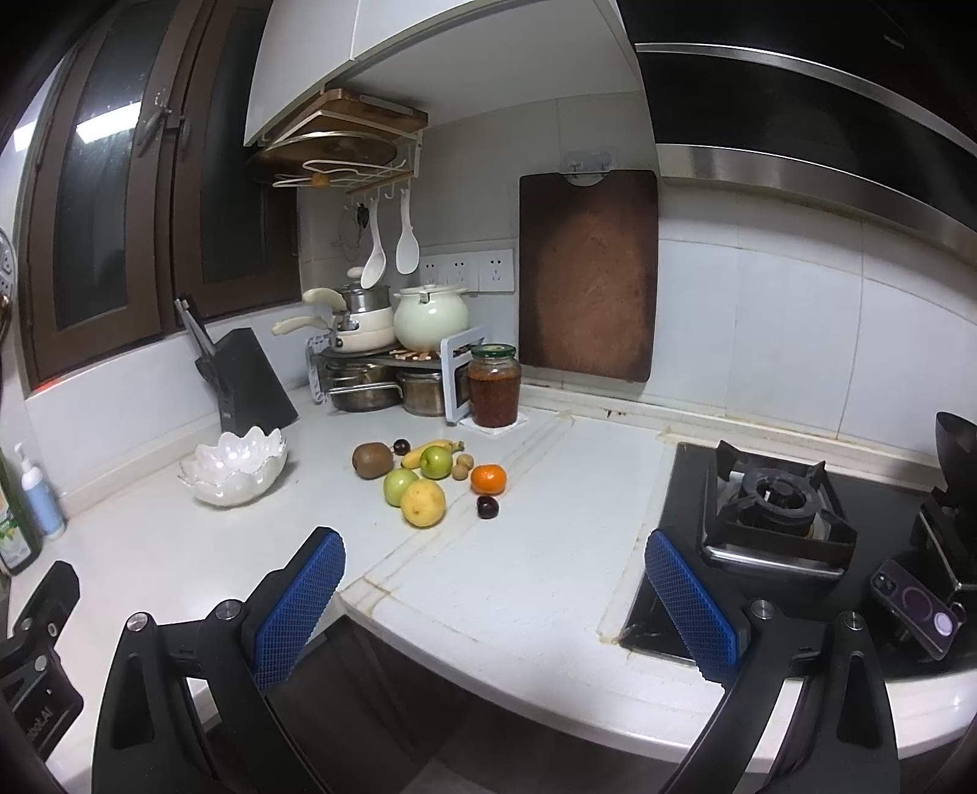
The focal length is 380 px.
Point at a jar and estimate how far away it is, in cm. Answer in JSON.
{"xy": [493, 393], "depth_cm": 67.6}
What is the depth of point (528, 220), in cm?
65.4
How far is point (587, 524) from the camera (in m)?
0.44
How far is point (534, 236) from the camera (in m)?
0.66
